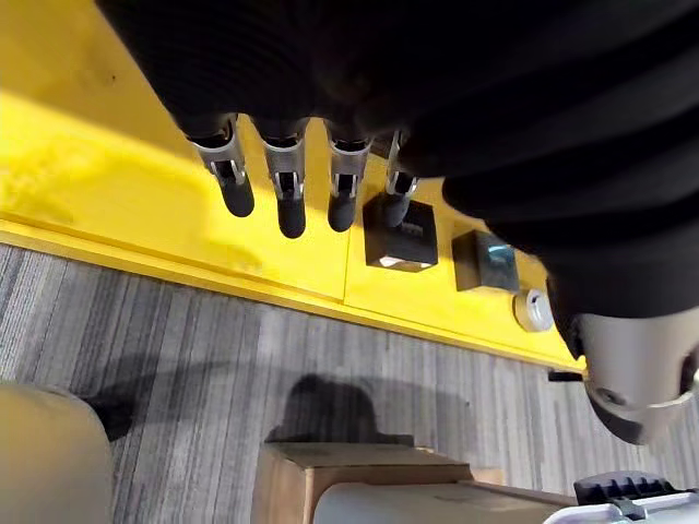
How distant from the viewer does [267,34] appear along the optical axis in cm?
6.3

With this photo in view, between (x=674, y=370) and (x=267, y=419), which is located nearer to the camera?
(x=674, y=370)

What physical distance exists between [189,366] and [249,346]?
0.095 metres

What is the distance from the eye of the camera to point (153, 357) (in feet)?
1.653

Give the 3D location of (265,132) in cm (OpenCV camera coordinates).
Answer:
(-2.8, -4.4, 10.2)

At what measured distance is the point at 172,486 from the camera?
18.94 inches

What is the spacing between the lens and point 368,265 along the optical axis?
0.670 metres

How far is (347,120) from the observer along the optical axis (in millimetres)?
84

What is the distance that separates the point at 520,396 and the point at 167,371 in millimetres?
840

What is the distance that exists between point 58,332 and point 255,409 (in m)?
0.299

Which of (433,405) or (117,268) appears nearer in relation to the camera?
(117,268)

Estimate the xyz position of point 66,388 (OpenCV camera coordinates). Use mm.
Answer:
(-392, 154, 447)

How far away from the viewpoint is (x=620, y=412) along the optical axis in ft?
0.701

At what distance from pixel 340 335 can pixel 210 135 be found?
23.01 inches

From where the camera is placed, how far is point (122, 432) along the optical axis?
0.467 m

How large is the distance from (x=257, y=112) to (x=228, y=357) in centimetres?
53.8

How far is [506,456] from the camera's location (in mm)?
813

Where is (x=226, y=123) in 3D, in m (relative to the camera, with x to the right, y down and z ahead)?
(-0.041, -0.047, 0.104)

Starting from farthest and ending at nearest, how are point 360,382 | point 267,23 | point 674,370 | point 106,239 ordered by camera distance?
point 360,382, point 106,239, point 674,370, point 267,23

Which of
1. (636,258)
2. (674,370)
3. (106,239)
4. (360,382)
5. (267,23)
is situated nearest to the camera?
(267,23)

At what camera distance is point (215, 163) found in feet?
0.437

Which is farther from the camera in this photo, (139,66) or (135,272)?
(135,272)

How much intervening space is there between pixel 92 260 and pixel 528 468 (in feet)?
3.385
